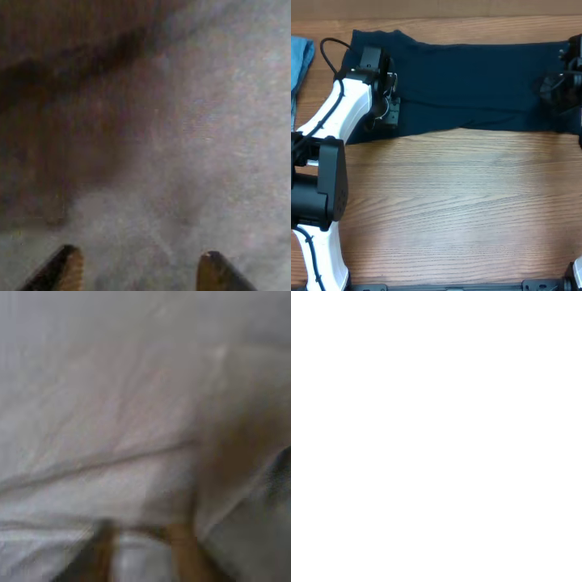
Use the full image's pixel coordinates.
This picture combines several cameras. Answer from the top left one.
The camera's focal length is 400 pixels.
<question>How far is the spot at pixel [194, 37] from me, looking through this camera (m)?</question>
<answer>0.100 meters</answer>
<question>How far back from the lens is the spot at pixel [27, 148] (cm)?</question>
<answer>10.7 centimeters</answer>
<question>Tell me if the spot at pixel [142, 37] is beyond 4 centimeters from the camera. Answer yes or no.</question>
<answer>yes</answer>
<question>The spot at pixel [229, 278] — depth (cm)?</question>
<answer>7.7 centimeters</answer>
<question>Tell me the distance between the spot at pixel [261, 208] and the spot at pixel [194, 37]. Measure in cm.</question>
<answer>5.3 centimeters</answer>
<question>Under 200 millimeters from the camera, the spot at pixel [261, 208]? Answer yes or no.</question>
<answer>yes</answer>
